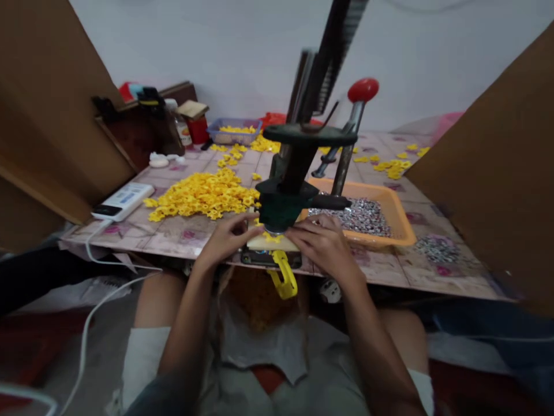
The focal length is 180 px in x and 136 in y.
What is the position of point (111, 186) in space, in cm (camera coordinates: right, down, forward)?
(-44.3, -7.7, 42.1)

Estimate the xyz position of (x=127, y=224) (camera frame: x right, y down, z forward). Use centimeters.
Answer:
(-34.4, 5.2, 37.0)

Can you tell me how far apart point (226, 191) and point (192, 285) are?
27.7 cm

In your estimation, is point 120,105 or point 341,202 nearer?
point 341,202

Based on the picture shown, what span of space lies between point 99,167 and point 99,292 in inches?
34.07

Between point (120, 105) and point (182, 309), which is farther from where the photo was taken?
point (120, 105)

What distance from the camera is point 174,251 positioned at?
0.342 m

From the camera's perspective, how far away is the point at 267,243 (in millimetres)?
340

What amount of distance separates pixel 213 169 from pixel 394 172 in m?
0.607

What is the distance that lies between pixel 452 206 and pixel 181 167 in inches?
29.74

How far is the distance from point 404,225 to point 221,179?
1.422ft

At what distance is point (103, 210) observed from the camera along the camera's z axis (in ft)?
1.168

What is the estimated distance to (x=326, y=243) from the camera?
0.288m

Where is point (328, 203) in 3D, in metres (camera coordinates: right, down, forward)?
(0.072, -0.010, 0.275)

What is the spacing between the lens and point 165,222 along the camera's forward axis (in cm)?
39.1

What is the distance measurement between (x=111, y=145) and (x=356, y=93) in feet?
1.795

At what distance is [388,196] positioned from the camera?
46.7 centimetres

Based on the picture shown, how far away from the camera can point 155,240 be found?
35.3 centimetres

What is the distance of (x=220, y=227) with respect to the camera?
318 mm

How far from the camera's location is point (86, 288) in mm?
704
